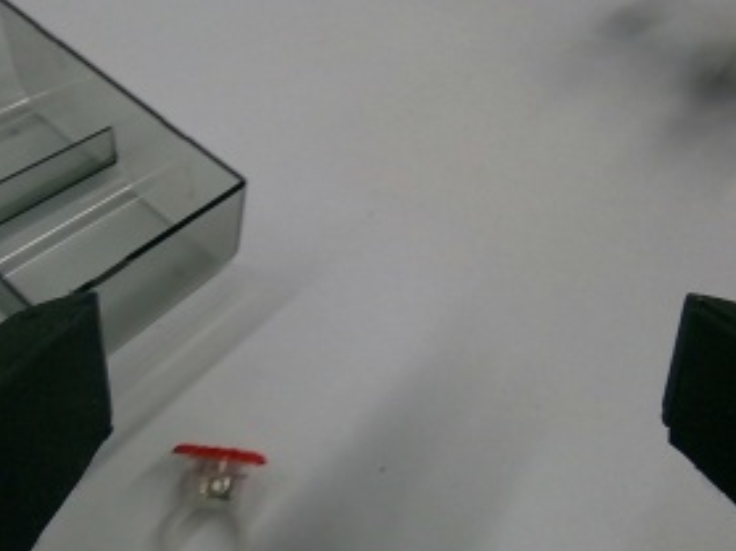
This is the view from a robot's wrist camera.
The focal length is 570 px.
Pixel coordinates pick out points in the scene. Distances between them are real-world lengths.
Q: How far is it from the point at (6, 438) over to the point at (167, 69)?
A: ~23.1 centimeters
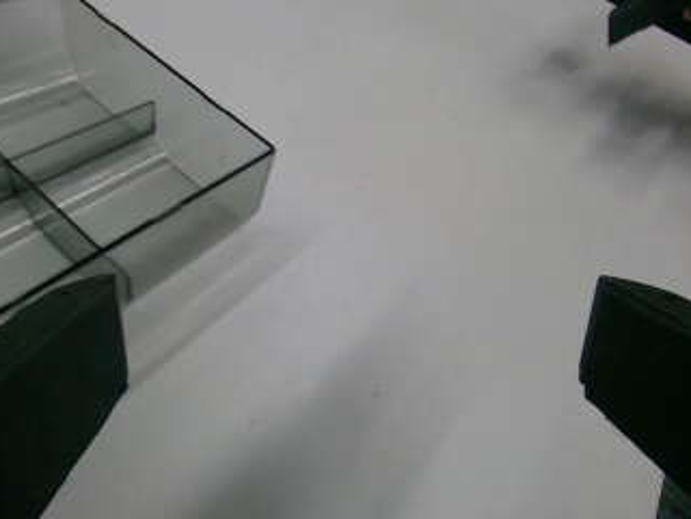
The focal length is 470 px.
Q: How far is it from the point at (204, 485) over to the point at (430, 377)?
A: ~9.0 centimeters
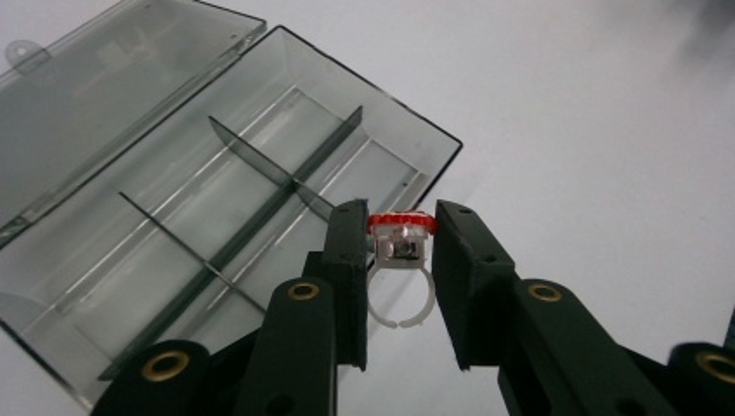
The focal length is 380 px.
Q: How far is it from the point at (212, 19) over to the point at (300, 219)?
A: ~13.5 centimeters
